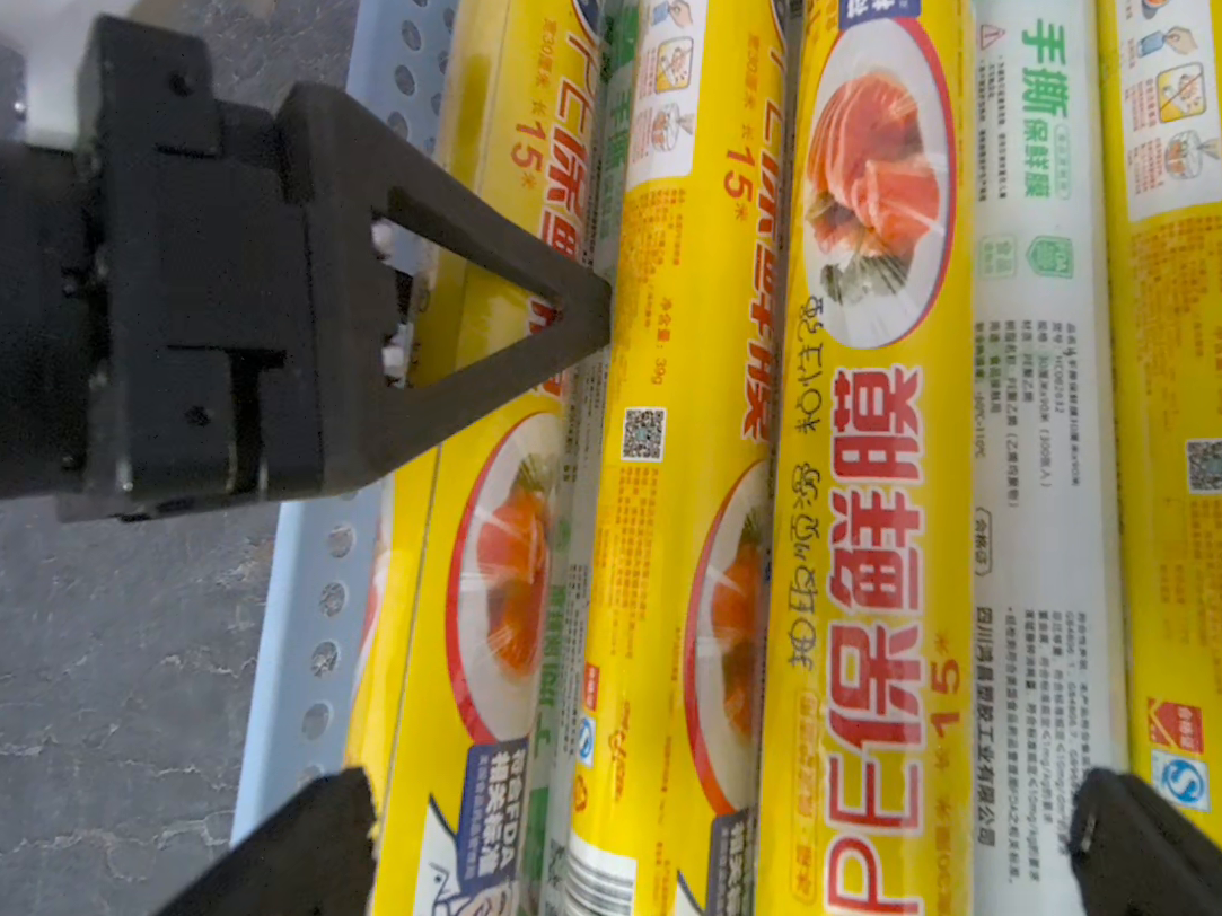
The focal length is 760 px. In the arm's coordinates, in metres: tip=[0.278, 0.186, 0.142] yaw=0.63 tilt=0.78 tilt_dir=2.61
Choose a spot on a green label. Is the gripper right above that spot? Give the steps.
Green label: pixel (1033, 205)
Going straight down, the gripper lands at: (815, 758)
Error right in the picture ≈ 0.047 m
Error up in the picture ≈ 0.110 m
Picture right, in the arm's axes = (cos(yaw), sin(yaw)) = (cos(0.63), sin(0.63)) = (0.808, 0.589)
Picture up, in the arm's axes = (-sin(yaw), cos(yaw)) = (-0.589, 0.808)
Move = error right × picture right + error up × picture up = 0.047 × (0.808, 0.589) + 0.110 × (-0.589, 0.808) = (-0.027, 0.117) m
New position = tip + move = (0.278, 0.186) + (-0.027, 0.117) = (0.251, 0.303) m
Length of the move = √((-0.027)² + 0.117²) = 0.120 m
Lined up (within 0.02 m)? 0.120 ≥ 0.02, so no
